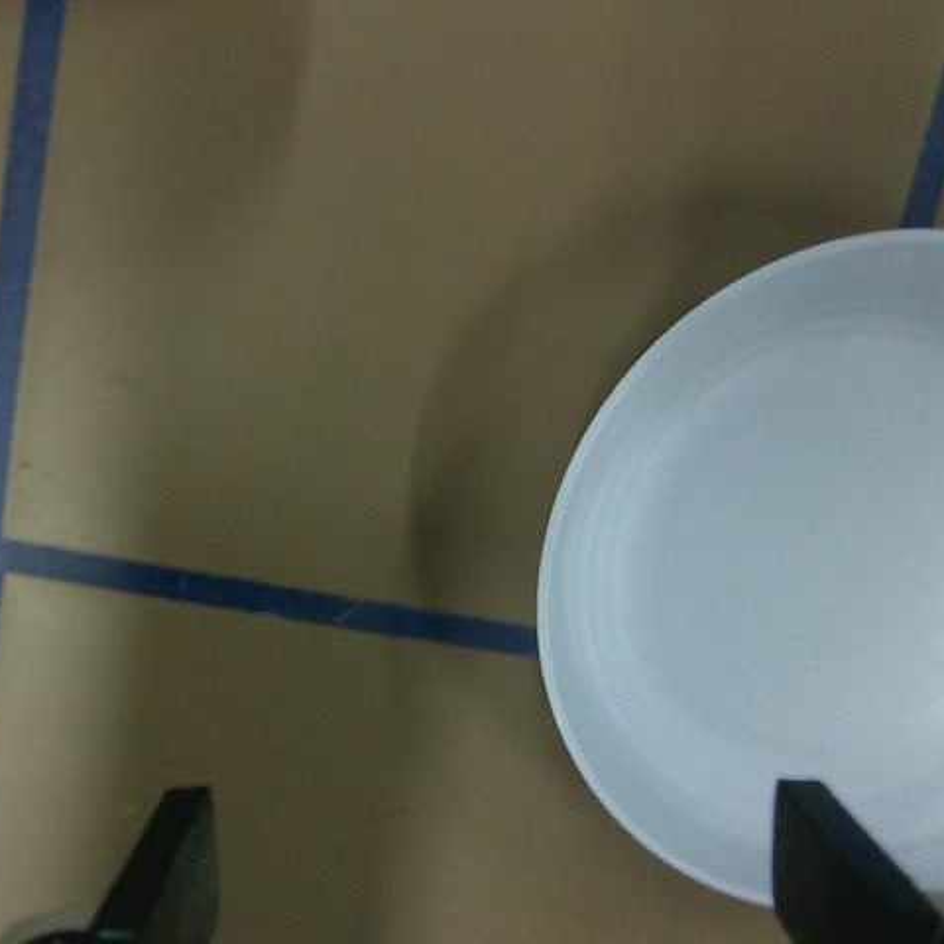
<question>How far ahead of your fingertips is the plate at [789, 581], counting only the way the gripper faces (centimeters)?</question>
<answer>12.1</answer>
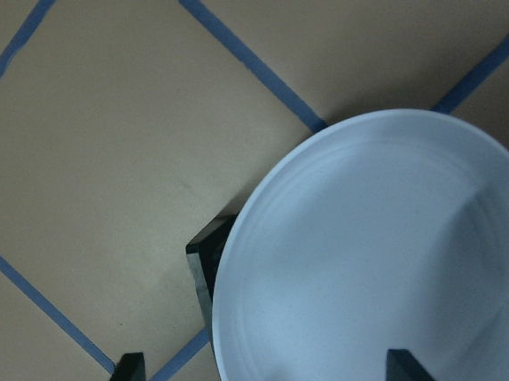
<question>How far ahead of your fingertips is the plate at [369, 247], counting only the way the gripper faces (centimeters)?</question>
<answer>9.1</answer>
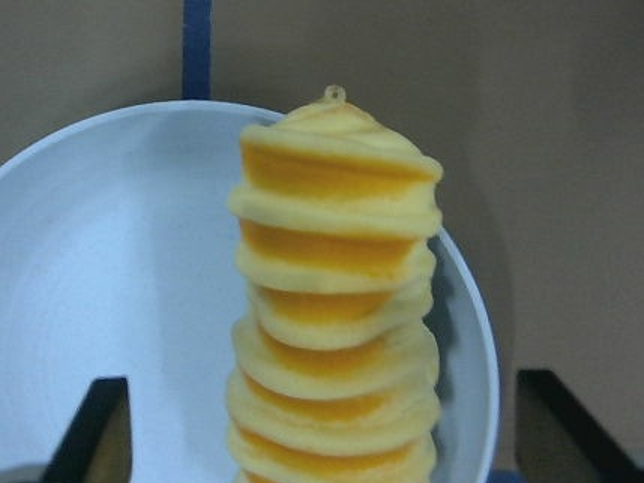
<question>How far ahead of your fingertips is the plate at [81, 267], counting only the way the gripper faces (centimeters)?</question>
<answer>9.5</answer>
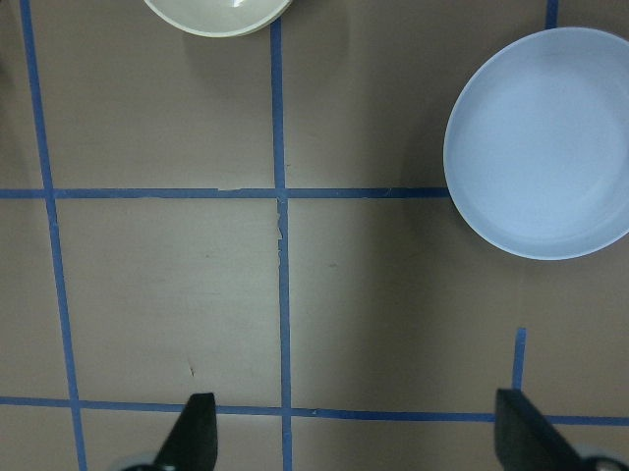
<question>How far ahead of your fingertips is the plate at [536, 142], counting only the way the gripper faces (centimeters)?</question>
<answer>27.9</answer>
